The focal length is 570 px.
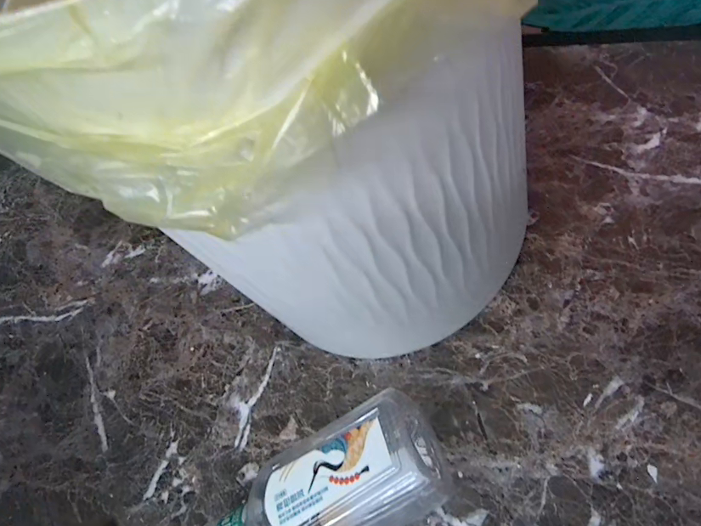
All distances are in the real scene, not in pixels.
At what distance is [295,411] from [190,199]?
23.8cm

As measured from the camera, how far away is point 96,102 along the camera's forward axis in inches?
7.12

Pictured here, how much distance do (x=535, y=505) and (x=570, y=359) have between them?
0.278 ft

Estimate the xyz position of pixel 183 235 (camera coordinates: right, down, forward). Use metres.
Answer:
(-0.076, -0.012, 0.274)

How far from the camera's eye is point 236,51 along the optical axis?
6.55 inches

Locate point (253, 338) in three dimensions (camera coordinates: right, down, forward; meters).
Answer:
(-0.071, 0.053, 0.451)

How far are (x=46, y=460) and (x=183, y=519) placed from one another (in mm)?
136

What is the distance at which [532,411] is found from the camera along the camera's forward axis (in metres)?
0.352

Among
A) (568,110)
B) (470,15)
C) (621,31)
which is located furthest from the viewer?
(621,31)

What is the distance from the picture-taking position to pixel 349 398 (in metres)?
0.400

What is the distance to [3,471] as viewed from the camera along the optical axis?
477 millimetres

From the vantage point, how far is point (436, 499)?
315 mm

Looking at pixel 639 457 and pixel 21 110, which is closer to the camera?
pixel 21 110

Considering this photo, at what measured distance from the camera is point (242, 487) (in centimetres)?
39.9

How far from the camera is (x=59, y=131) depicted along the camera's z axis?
19.5 centimetres

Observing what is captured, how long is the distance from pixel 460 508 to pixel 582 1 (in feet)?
1.337

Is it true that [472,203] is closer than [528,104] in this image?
Yes

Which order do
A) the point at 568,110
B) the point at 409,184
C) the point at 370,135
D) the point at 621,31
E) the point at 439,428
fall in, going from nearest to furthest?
the point at 370,135 → the point at 409,184 → the point at 439,428 → the point at 568,110 → the point at 621,31

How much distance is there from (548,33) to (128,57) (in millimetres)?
456

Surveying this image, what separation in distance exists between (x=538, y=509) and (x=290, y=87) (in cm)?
26.9

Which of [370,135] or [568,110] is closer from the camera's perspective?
[370,135]

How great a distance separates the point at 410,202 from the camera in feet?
0.855

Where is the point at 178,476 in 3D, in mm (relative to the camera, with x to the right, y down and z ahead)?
(-117, 138, 420)
